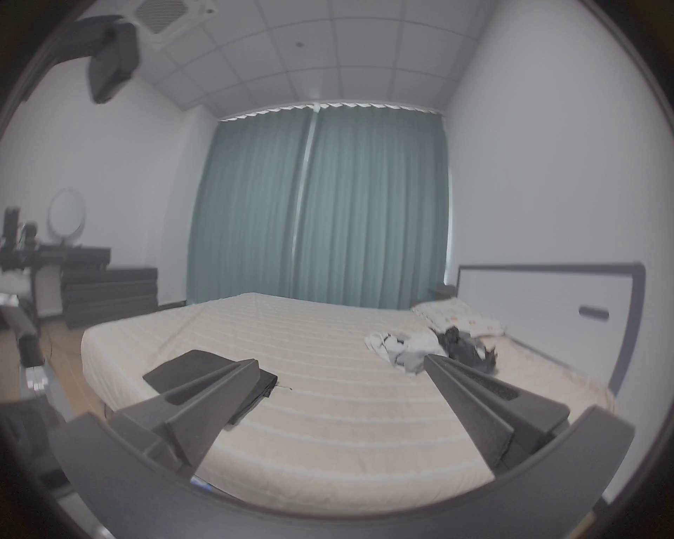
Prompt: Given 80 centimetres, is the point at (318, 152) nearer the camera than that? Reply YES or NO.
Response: NO

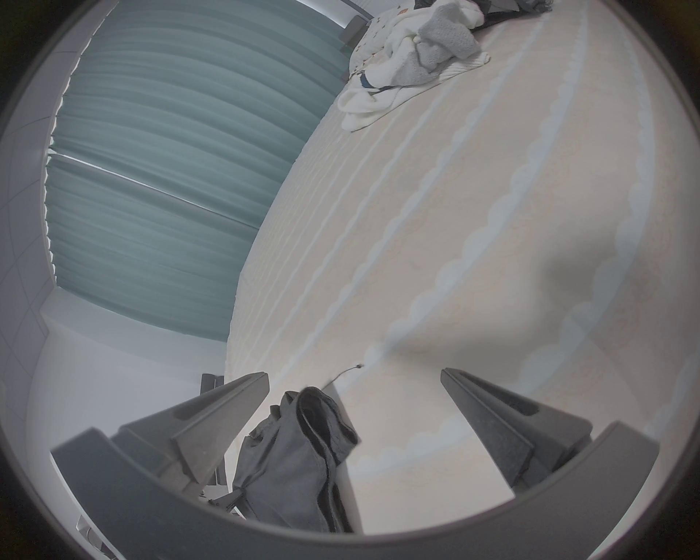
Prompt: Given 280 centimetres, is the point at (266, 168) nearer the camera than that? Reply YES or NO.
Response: YES

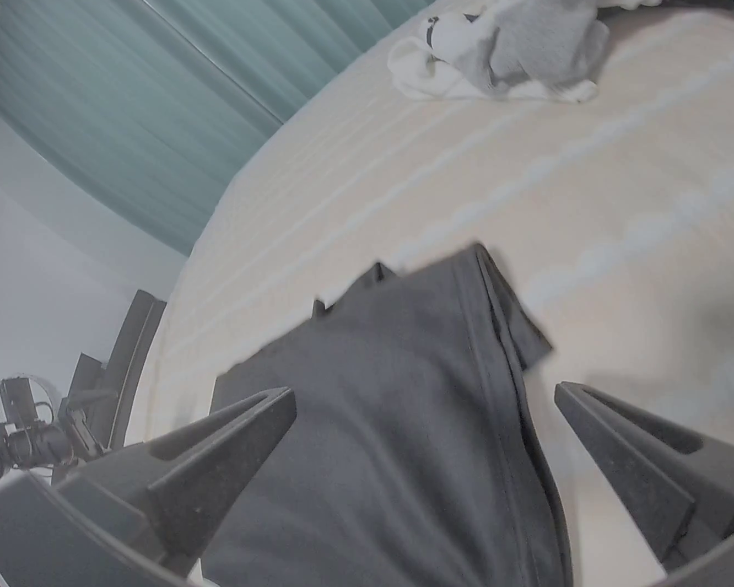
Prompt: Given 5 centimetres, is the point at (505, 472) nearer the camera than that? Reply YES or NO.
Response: NO

